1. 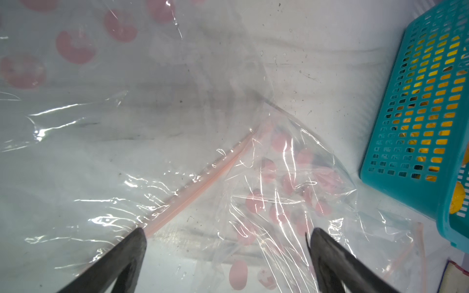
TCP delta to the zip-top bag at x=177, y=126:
0.055 meters to the left, 0.028 meters up and 0.095 meters forward
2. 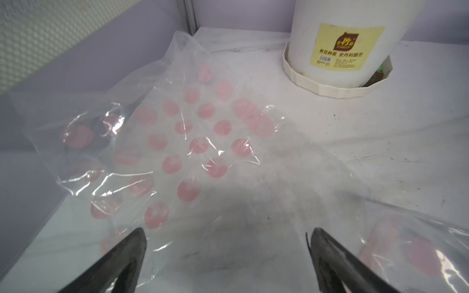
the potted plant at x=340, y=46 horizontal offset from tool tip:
0.131 meters to the right
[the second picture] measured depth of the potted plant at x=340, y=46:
0.197 meters
